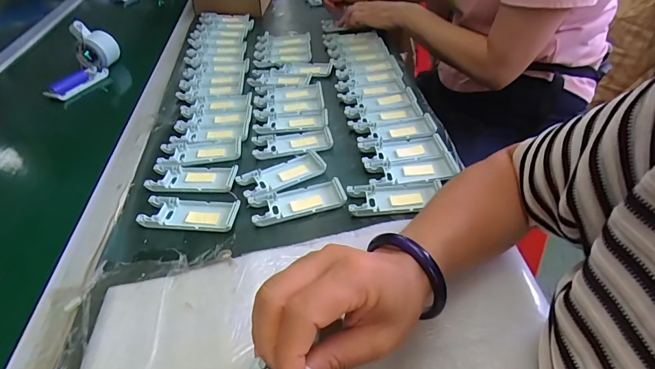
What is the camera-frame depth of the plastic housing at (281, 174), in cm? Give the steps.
Edge pixels: (243, 192), (326, 163)
Actual size across the view ~ 10.8 cm
Size in pixels = sqrt((326 - 243)**2 + (192 - 163)**2) = 88 px
Focal length ~ 380 px
Distance from the camera = focal length * actual size / size in pixels = 380 * 10.8 / 88 = 46.6 cm
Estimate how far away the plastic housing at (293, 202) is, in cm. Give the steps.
Edge pixels: (251, 218), (346, 194)
Actual size across the view ~ 11.1 cm
Size in pixels = sqrt((346 - 251)**2 + (218 - 194)**2) = 98 px
Distance from the camera = focal length * actual size / size in pixels = 380 * 11.1 / 98 = 43.0 cm
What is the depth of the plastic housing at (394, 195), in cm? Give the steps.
Edge pixels: (346, 192), (442, 185)
Actual size across the view ~ 10.7 cm
Size in pixels = sqrt((442 - 346)**2 + (192 - 185)**2) = 96 px
Distance from the camera = focal length * actual size / size in pixels = 380 * 10.7 / 96 = 42.4 cm
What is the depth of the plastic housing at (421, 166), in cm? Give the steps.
Edge pixels: (369, 181), (460, 167)
Actual size across the view ~ 11.0 cm
Size in pixels = sqrt((460 - 369)**2 + (181 - 167)**2) = 92 px
Distance from the camera = focal length * actual size / size in pixels = 380 * 11.0 / 92 = 45.4 cm
